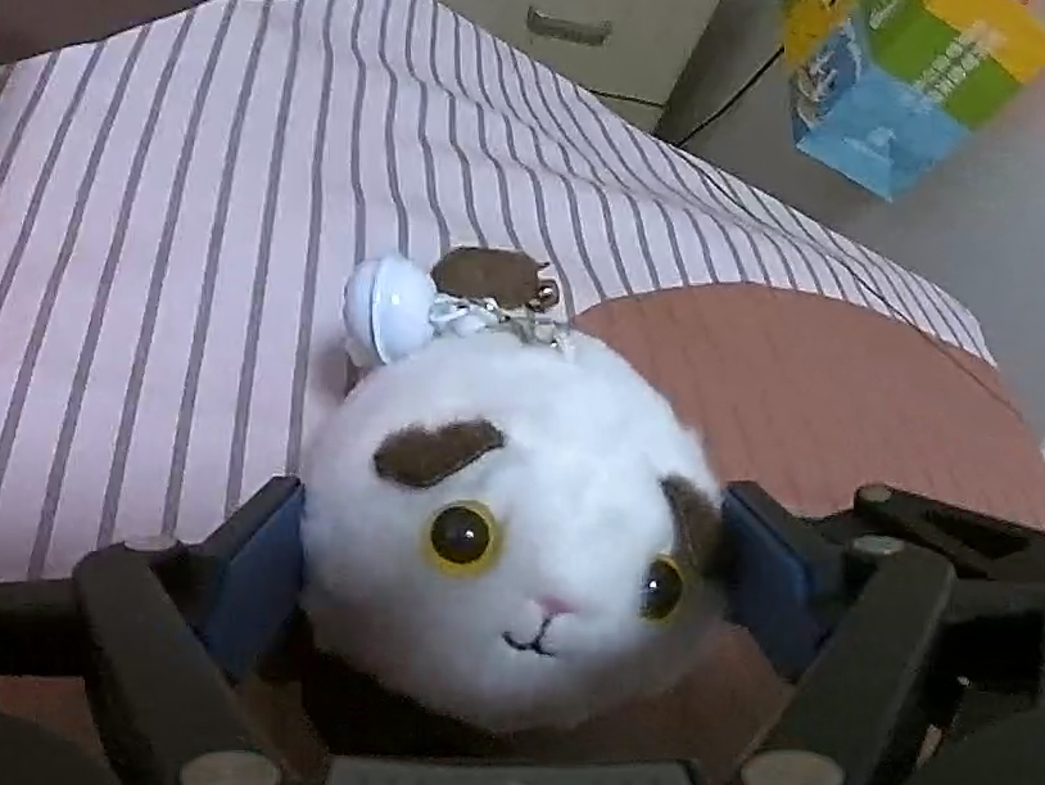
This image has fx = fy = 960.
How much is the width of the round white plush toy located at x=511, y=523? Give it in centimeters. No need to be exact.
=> Around 6 cm
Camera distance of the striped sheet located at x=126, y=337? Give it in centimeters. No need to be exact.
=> Around 21 cm
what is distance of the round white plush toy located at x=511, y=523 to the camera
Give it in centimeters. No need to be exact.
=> Around 13 cm
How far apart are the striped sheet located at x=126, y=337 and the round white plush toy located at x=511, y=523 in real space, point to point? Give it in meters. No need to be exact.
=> Around 0.12 m
